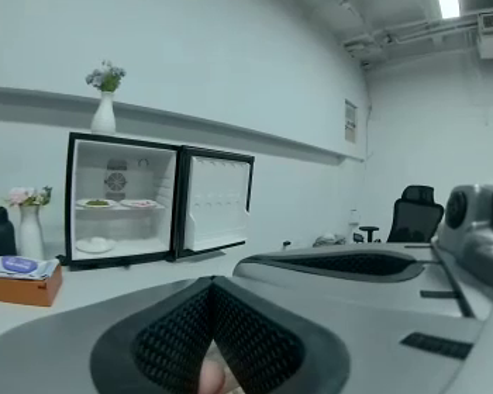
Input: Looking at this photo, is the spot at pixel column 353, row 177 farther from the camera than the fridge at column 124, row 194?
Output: Yes
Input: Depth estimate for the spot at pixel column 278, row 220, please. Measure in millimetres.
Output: Looks like 2132 mm.
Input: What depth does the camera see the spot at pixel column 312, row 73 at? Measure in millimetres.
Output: Looks like 2091 mm.
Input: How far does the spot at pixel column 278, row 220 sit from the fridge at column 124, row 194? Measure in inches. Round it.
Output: Close to 61 in.
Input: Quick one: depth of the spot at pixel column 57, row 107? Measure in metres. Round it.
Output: 0.84 m or so.
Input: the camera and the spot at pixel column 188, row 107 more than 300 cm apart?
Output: No
